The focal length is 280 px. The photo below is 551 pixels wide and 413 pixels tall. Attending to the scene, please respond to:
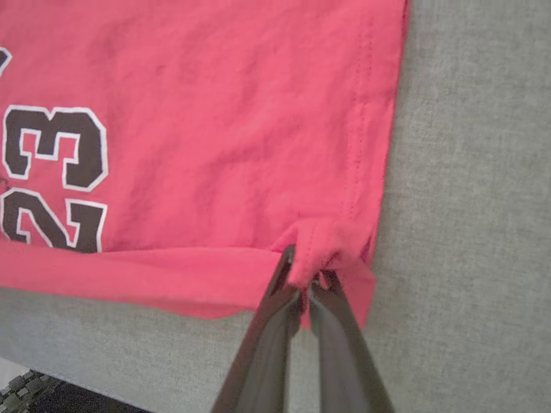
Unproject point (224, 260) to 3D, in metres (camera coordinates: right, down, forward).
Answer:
(-0.028, 0.030, 0.159)

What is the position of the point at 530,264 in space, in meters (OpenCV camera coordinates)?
(0.120, 0.027, 0.119)

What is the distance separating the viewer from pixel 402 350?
0.14 m

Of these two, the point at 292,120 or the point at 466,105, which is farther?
the point at 292,120

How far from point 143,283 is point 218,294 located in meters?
0.05

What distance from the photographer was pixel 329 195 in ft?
0.48

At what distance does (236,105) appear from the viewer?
16.6 centimetres

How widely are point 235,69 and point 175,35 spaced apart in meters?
0.04

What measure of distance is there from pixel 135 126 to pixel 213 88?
0.06 meters

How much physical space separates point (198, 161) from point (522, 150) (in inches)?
6.40

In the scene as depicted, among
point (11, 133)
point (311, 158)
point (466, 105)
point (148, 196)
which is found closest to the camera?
point (466, 105)

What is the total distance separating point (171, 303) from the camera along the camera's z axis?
16.4 centimetres

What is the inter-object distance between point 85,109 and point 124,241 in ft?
0.29

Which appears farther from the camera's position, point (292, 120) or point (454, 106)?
point (292, 120)

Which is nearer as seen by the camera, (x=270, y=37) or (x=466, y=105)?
(x=466, y=105)

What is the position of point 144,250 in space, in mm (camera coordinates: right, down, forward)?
(-80, 28, 180)

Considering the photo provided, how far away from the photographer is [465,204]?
11.7cm

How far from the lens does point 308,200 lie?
150 millimetres

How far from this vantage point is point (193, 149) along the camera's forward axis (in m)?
0.17

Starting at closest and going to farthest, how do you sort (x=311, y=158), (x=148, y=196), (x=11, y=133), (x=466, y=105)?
(x=466, y=105), (x=311, y=158), (x=148, y=196), (x=11, y=133)

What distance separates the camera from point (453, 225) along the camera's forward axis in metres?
0.12

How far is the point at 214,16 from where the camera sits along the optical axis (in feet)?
0.55

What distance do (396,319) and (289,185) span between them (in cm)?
8.9
